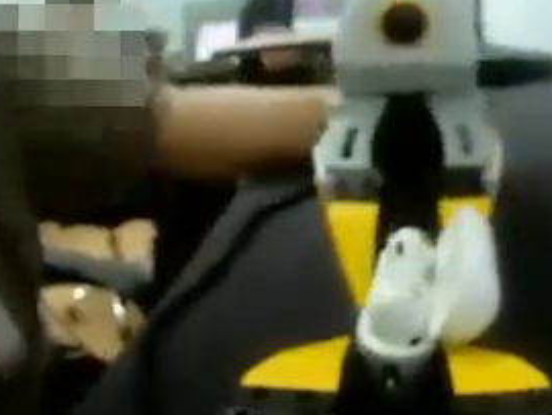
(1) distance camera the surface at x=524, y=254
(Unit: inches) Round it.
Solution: 7
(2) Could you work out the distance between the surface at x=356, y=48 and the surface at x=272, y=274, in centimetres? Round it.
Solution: 12
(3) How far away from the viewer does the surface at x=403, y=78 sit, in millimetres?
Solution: 205
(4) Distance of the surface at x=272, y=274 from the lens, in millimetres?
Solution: 203
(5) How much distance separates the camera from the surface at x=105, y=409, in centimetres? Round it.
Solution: 13
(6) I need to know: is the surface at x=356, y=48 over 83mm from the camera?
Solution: Yes.
